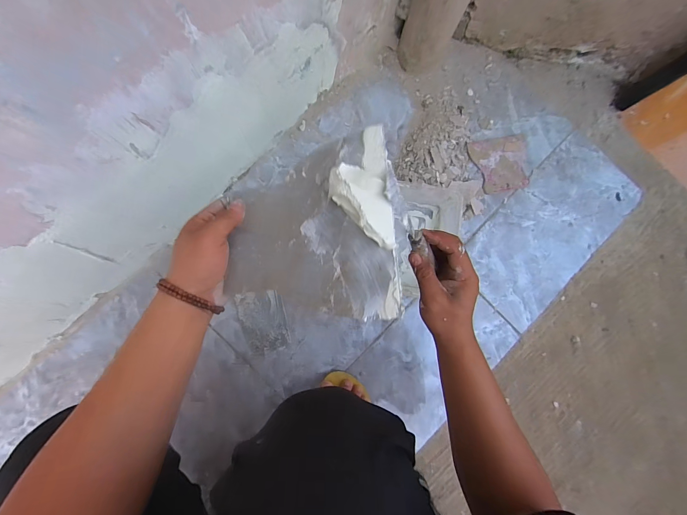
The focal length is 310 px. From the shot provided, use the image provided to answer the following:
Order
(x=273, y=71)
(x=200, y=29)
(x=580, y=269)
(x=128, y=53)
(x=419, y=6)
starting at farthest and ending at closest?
(x=580, y=269), (x=419, y=6), (x=273, y=71), (x=200, y=29), (x=128, y=53)

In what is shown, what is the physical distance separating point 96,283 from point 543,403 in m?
0.876

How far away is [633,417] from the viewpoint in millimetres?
645

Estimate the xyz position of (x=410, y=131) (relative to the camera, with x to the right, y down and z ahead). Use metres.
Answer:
(0.134, -0.250, 0.615)

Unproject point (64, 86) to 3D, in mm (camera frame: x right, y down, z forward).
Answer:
(-230, -141, 256)

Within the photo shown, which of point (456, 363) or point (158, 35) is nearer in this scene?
point (158, 35)

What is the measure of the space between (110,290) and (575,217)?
90.0 cm

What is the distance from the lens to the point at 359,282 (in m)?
0.291

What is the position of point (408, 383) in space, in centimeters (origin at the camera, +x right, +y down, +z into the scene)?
(12.2, 23.7, 58.3)

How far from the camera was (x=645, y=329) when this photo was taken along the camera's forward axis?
654 millimetres

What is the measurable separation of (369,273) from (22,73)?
1.011 ft

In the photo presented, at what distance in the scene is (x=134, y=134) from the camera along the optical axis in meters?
0.343

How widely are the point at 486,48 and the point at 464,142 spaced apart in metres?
0.213

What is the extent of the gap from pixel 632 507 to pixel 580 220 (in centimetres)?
59.8

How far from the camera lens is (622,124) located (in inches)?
25.73

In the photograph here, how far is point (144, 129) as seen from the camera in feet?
1.143

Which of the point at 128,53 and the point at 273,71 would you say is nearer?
the point at 128,53

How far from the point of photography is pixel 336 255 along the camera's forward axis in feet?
0.996

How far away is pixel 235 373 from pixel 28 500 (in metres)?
0.344

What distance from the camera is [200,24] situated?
304 millimetres

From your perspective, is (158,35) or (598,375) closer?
(158,35)

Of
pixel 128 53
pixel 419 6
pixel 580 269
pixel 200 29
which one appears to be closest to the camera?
pixel 128 53

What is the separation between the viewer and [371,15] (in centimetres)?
51.7
